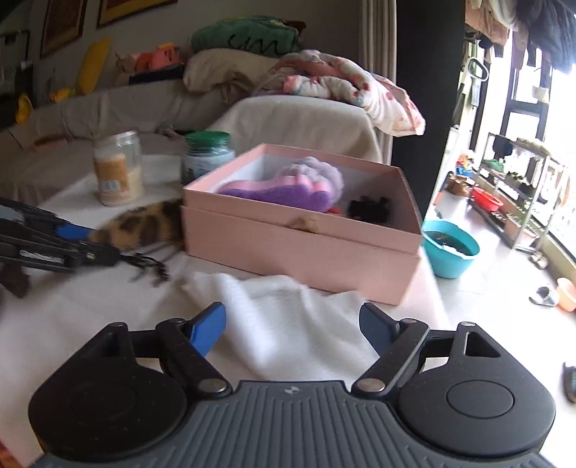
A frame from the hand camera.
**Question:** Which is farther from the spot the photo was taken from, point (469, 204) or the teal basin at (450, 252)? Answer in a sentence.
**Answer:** Depth comparison of point (469, 204) and the teal basin at (450, 252): the farther is point (469, 204).

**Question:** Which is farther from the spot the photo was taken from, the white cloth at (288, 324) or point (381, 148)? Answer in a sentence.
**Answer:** Depth comparison of the white cloth at (288, 324) and point (381, 148): the farther is point (381, 148).

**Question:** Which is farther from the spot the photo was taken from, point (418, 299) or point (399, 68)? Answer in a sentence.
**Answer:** Depth comparison of point (418, 299) and point (399, 68): the farther is point (399, 68).

